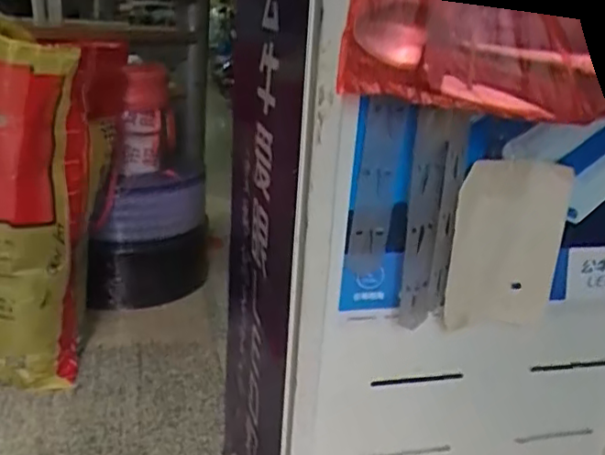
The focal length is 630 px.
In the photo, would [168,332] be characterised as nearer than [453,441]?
No

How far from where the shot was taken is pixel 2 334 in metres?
1.455

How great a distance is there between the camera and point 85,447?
129.9 centimetres

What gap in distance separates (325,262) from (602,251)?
24.9cm

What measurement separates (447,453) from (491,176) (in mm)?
270

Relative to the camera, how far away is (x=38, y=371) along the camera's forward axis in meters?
1.480

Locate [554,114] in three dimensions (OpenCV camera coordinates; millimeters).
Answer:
(156, -70, 392)

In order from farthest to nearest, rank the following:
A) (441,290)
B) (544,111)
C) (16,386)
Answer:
(16,386), (441,290), (544,111)

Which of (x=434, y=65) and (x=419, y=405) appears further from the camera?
(x=419, y=405)

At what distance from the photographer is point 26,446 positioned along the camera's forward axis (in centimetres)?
128.4

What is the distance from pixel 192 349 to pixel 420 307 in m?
1.225

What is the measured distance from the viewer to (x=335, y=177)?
1.456 ft

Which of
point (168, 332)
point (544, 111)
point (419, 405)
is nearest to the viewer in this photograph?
point (544, 111)

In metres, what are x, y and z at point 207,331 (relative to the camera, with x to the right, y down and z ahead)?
(-0.250, 0.274, 1.661)

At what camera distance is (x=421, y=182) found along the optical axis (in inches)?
17.82

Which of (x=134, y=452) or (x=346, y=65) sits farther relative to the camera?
(x=134, y=452)

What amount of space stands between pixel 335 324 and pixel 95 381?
1.167 m

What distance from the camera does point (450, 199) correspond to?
1.547 feet

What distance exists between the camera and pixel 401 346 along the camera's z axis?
1.715 ft

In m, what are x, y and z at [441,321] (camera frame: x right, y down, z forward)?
(0.115, 0.078, 0.520)

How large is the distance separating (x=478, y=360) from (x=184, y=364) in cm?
114.5

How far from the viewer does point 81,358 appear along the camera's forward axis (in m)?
1.554

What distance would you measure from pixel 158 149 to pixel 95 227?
0.264m
